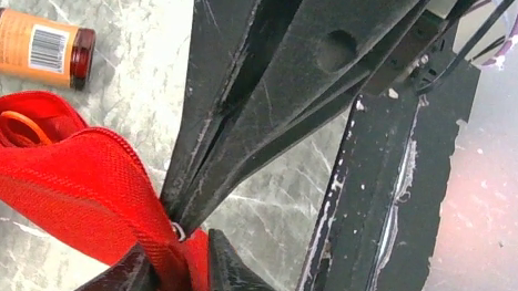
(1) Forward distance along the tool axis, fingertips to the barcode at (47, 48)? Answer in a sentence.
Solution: The axial distance from the jaws to the barcode at (47, 48) is 16.9 centimeters.
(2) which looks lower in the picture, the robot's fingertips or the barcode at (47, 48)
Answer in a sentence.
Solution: The robot's fingertips are lower in the picture.
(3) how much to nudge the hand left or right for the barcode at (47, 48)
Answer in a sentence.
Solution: The arm's lateral step to align the jaws with the barcode at (47, 48) is 10.7 centimeters to the left.
